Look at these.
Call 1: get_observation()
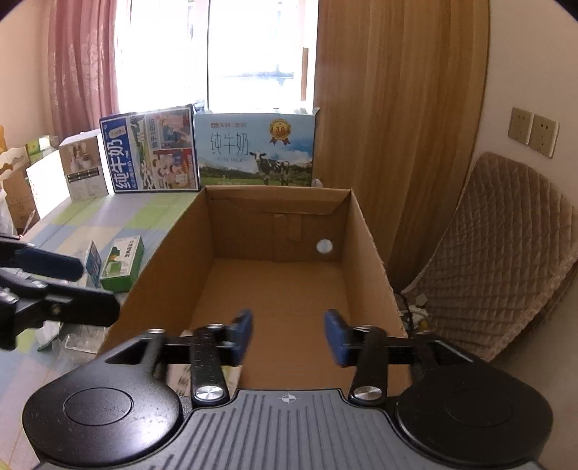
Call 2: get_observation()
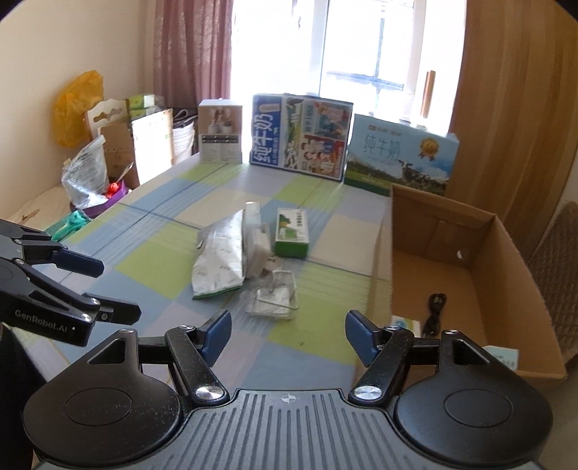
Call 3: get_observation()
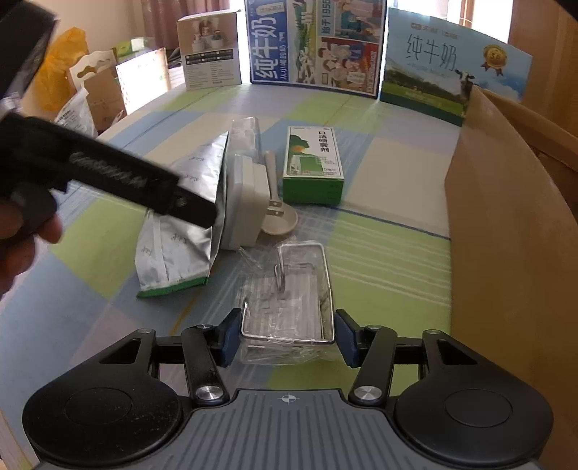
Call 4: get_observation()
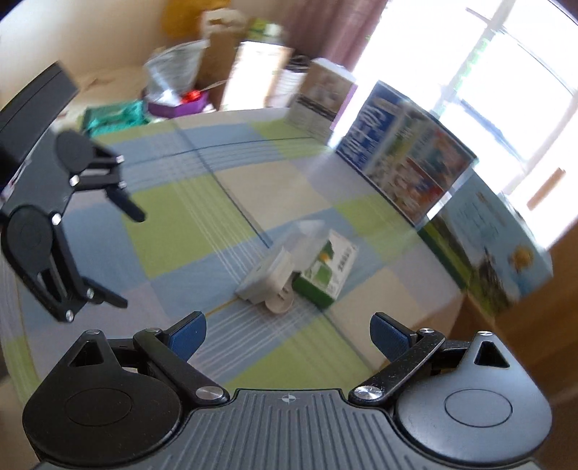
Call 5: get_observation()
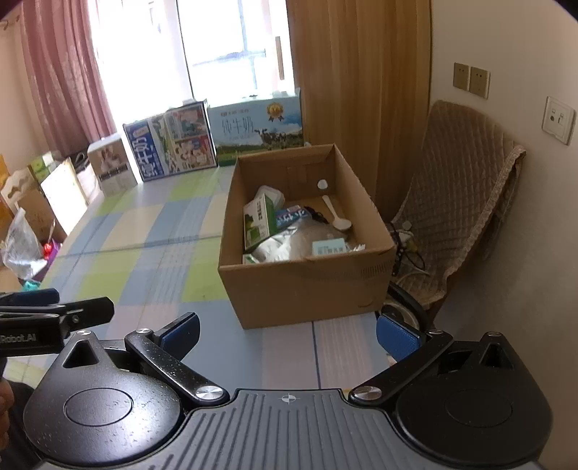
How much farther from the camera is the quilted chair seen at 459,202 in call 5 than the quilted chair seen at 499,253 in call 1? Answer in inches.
8.1in

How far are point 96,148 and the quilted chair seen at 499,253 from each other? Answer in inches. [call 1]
39.5in

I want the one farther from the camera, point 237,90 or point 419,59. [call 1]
point 237,90

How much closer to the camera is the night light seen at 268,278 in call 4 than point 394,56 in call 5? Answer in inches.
15.2in

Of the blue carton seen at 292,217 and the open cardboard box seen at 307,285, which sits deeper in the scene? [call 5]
the blue carton

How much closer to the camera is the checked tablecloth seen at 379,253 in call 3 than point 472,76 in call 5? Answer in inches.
12.6in

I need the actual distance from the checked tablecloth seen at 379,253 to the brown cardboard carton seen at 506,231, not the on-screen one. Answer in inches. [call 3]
4.3in

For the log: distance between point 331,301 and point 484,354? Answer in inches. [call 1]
16.5in

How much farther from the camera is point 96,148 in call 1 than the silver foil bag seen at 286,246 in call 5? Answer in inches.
6.1in

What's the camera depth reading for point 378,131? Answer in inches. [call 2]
22.5in

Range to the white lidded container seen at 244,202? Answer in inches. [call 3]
7.2in

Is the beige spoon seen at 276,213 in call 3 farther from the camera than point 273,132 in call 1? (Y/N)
N

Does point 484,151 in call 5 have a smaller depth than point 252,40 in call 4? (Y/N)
Y

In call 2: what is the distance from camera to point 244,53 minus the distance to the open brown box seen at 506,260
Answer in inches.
40.8in

